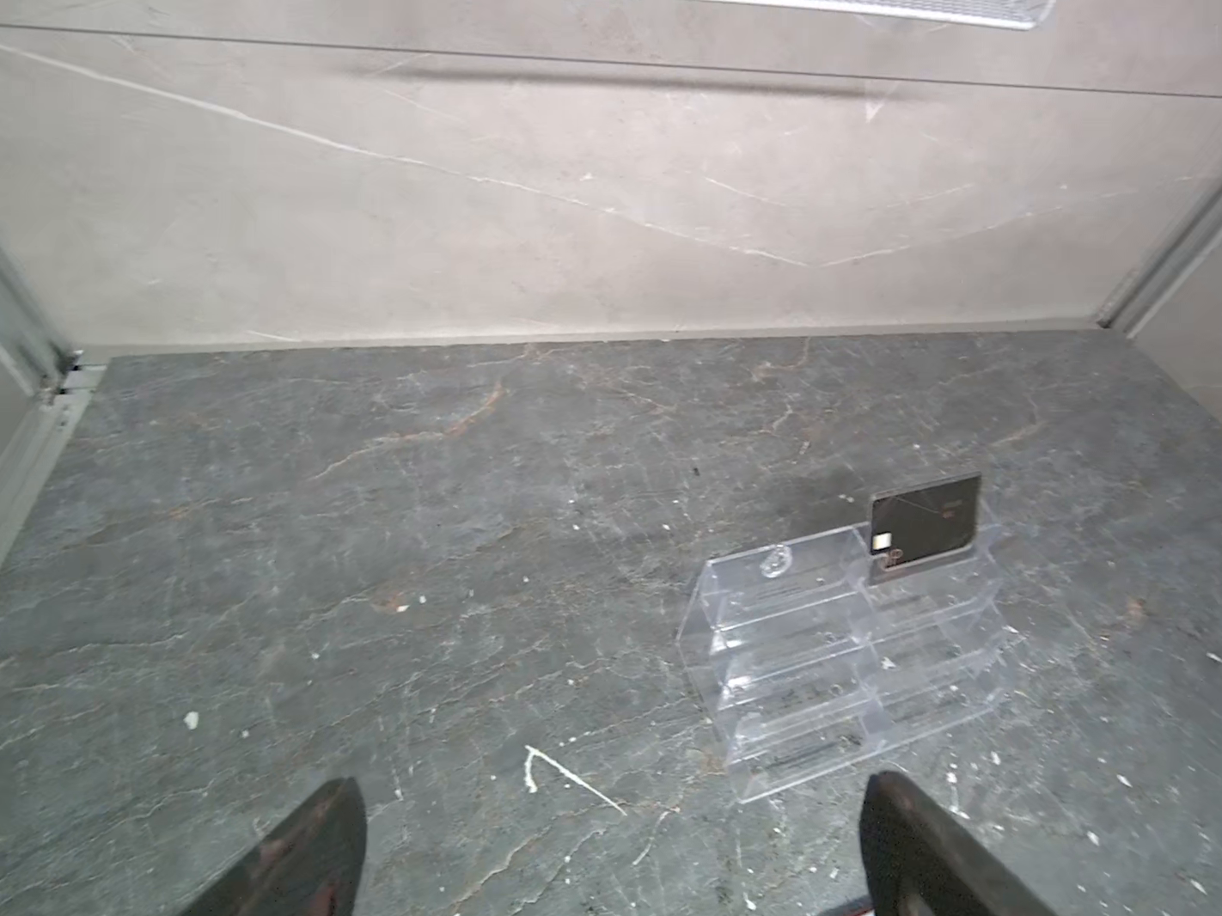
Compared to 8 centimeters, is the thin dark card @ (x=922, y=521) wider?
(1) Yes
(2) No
2
